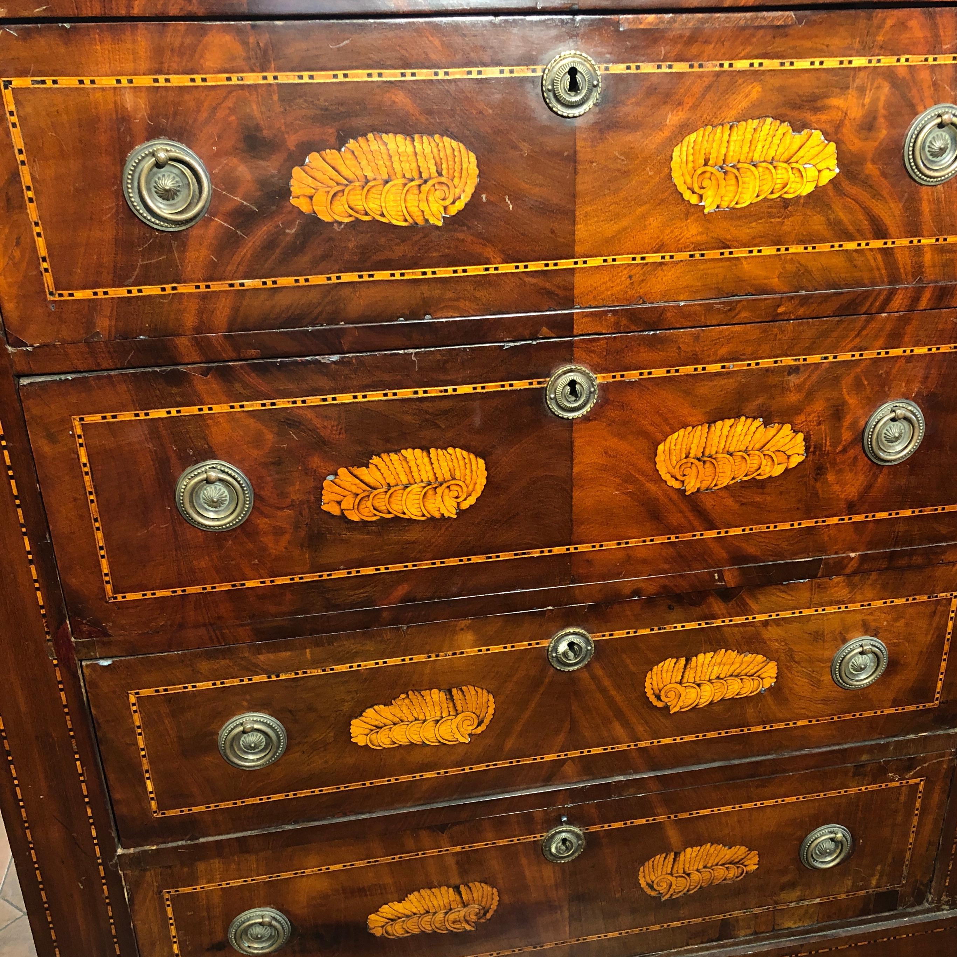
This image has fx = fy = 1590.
<question>Estimate the real-world distance between the marquetry panel frame at (501, 388) and the brass ring pull handle at (165, 185).</question>
<answer>roughly 1.1 feet</answer>
<question>Compare the brass ring pull handle at (165, 185) with the bottom drawer at (527, 895): which one is closer to the camera?</question>
<answer>The closer one is the brass ring pull handle.</answer>
<question>I want to know how far the marquetry panel frame at (501, 388) is from the camera.</question>
<answer>4.5 feet from the camera.</answer>
<question>Planning a pinch grasp on the brass ring pull handle at (165, 185): how wide is it?</question>
<answer>Just about 0.2 feet.</answer>
